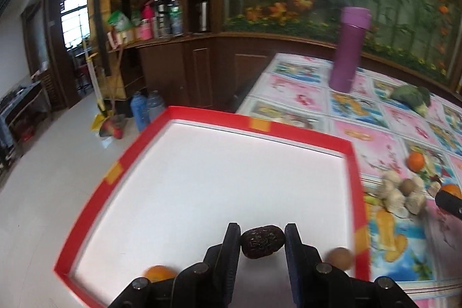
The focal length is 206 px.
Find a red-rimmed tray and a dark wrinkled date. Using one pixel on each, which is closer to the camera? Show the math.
Red-rimmed tray: pixel (350, 150), depth ≈ 24.9 cm
Dark wrinkled date: pixel (262, 242), depth ≈ 11.5 cm
Compare the depths: 11.5 < 24.9
Closer: dark wrinkled date
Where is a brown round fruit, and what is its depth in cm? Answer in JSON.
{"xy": [339, 257], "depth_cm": 15.8}
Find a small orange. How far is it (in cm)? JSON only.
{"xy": [156, 273], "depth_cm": 12.2}
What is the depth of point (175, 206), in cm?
19.0
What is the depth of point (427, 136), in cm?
36.0
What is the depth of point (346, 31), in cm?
34.4
